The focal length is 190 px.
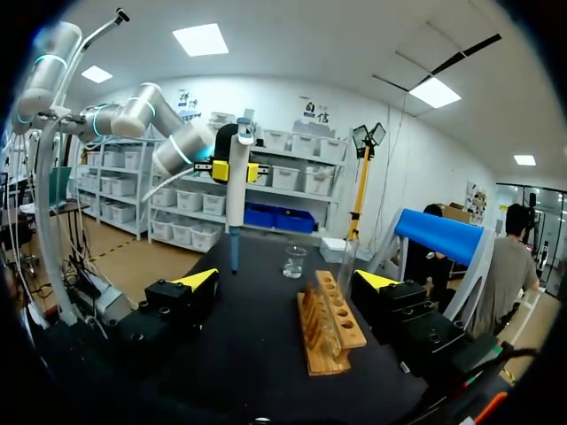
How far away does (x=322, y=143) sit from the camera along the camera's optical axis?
1964 millimetres

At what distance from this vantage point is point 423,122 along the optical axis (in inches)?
96.62

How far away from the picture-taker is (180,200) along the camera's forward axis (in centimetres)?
198.2

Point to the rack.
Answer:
(330, 332)

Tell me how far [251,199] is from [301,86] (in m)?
1.83

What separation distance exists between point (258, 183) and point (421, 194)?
2685 mm

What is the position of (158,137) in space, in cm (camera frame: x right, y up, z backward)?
(-175.2, 94.8, -196.4)

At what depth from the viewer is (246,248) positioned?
0.73 metres

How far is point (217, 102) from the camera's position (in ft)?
7.62

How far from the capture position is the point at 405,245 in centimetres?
44.5

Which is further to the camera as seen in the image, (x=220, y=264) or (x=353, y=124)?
(x=353, y=124)

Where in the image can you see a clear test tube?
(345, 262)

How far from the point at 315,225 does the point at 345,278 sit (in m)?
1.92

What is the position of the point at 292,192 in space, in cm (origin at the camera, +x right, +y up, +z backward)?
(5.7, 16.2, -201.0)

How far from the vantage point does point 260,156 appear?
2.35m

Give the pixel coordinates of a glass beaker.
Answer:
(294,260)

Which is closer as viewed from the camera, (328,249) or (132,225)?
(328,249)

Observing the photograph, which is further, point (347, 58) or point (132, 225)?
point (132, 225)

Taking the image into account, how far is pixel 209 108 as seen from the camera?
7.650 ft

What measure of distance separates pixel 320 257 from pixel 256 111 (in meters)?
2.33
